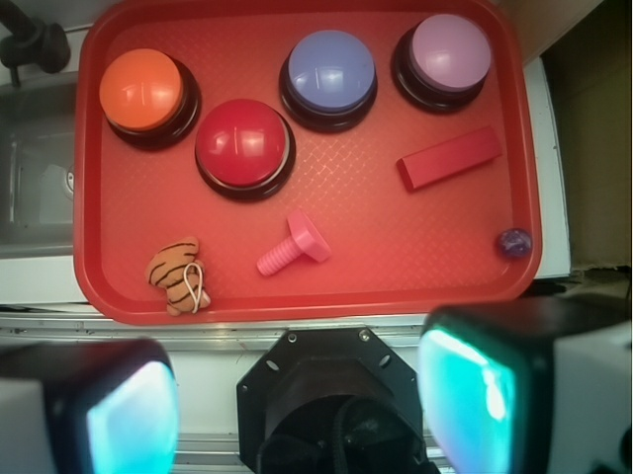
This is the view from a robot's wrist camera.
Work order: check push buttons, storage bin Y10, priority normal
How far from the camera would you say the red tray seen at (x=297, y=306) is?
28.0 centimetres
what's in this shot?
A red tray holding four domed push buttons in orange, red, blue and light purple, plus a red block, a pink plastic bolt, a small striped toy and a purple ball, with the gripper in view at the bottom.
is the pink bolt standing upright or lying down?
Lying on its side
What's the depth of the small red block seen at (x=449, y=159) in this frame?
28.0 centimetres
what is distance of the red button seen at (x=243, y=144) to the camera
25.8 centimetres
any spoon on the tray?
No, there's no spoon on the tray.
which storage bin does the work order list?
Bin Y10
